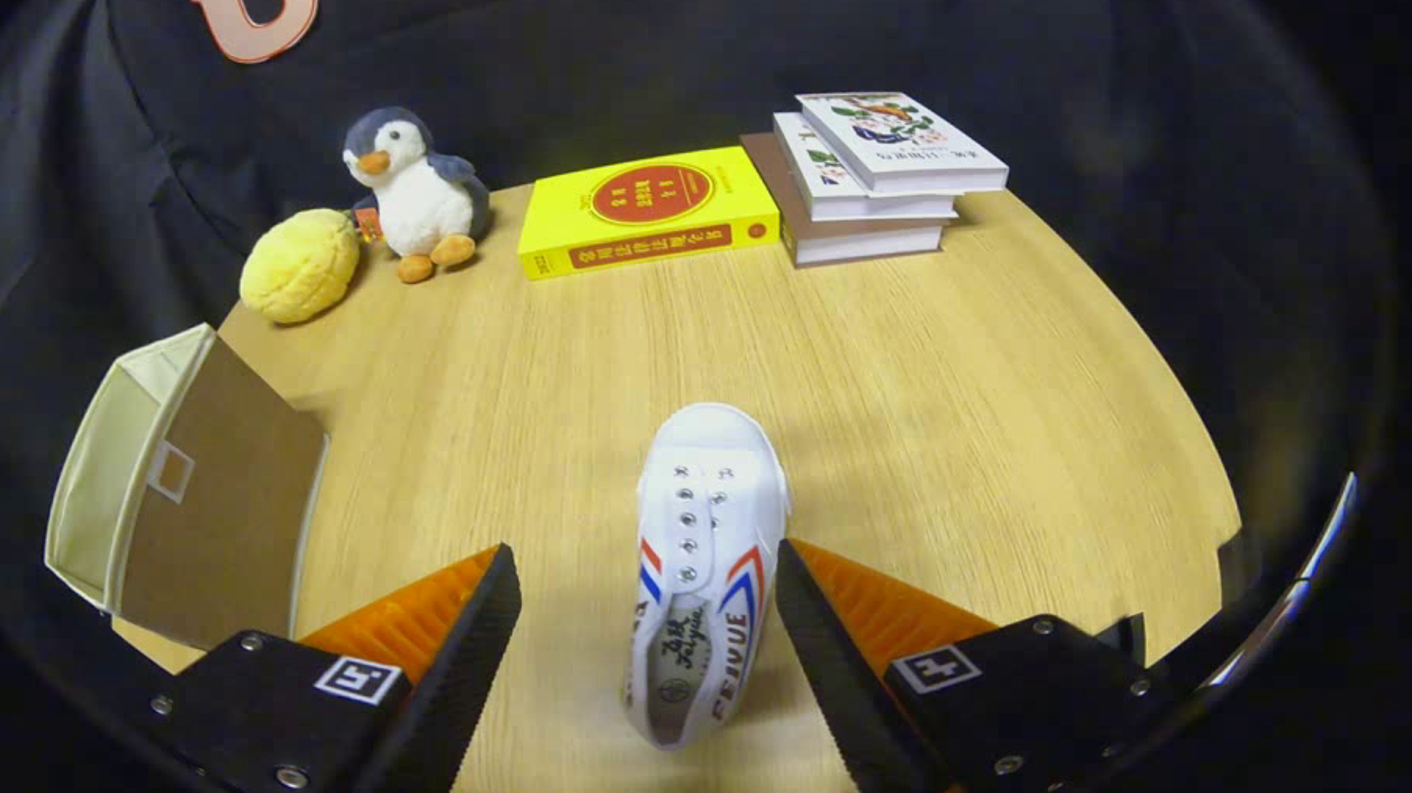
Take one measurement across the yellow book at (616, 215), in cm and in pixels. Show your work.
Actual span ~ 26.4 cm
Opposite edges: (522, 230), (767, 192)
Apparent span = sqrt((767 - 522)**2 + (230 - 192)**2) = 248 px
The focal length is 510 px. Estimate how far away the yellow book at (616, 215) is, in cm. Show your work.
Distance from the camera = focal length * actual span / apparent span = 510 * 26.4 / 248 = 54.3 cm
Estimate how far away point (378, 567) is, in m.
0.31
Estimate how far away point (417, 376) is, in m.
0.45
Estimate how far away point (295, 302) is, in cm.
53.0
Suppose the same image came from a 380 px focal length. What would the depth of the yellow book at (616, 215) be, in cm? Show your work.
Distance from the camera = focal length * actual span / apparent span = 380 * 26.4 / 248 = 40.5 cm
